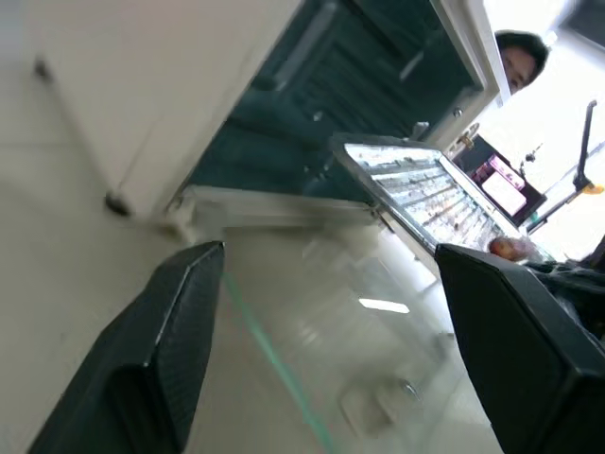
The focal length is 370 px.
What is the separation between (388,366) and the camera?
11.10 inches

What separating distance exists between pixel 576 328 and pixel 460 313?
27 millimetres

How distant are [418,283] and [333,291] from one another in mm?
171

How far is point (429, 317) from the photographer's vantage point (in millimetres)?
392

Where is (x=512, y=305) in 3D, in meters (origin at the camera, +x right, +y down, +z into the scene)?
(0.040, 0.015, 0.070)

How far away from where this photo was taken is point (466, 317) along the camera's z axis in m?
0.086

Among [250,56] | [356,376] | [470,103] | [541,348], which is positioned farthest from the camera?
[470,103]

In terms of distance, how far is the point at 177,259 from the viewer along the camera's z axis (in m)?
0.084

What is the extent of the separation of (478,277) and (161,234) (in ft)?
0.634

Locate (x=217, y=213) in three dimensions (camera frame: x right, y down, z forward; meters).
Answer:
(-0.052, -0.009, 0.228)

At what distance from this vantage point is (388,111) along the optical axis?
14.46 inches

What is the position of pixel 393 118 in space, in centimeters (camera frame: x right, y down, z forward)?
(9.2, -11.1, 37.6)

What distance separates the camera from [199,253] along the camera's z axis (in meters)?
0.089

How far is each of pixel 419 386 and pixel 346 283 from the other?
101mm

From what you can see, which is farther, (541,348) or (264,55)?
(264,55)

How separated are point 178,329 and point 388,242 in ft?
1.402

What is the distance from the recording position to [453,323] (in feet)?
0.306

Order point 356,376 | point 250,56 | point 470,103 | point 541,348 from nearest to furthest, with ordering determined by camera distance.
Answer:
1. point 541,348
2. point 250,56
3. point 356,376
4. point 470,103

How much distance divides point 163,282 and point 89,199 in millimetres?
170

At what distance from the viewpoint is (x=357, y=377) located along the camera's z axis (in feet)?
0.823

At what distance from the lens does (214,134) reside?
17.0 cm

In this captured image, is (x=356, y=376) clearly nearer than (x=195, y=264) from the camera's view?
No

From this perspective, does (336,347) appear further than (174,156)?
Yes
